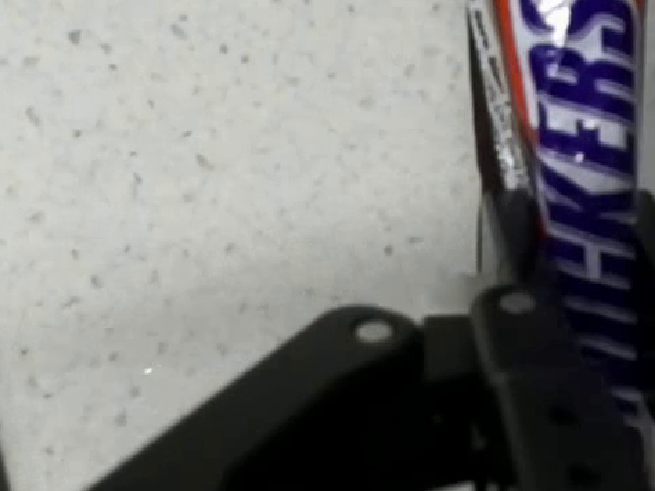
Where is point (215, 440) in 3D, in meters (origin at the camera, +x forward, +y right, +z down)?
(0.104, -0.011, 0.019)

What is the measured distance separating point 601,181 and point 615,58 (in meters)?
0.02

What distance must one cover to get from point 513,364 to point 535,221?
4.3cm

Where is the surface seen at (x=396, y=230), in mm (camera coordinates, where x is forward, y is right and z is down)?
(220, 15, -4)

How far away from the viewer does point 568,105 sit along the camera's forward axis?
0.459 ft

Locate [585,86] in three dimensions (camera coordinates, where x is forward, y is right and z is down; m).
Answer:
(0.139, 0.036, -0.022)

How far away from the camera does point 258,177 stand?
0.717 ft

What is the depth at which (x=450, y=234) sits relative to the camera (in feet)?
0.72

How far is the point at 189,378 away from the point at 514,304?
122 mm

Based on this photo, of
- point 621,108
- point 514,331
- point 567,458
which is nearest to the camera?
point 567,458

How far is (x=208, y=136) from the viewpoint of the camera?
0.22m

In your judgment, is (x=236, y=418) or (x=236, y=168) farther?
(x=236, y=168)

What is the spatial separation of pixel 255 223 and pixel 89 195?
36 mm

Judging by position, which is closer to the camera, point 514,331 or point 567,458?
point 567,458

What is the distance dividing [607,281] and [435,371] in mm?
37

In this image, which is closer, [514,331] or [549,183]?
[514,331]

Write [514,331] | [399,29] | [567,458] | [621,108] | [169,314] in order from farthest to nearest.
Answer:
1. [169,314]
2. [399,29]
3. [621,108]
4. [514,331]
5. [567,458]

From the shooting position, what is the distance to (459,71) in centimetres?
20.9

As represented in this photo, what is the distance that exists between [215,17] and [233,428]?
4.86 inches

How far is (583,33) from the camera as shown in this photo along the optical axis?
13.7 cm

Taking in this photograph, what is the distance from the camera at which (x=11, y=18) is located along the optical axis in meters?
0.21

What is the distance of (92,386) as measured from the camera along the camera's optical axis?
0.23m

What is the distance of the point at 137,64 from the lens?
213 millimetres
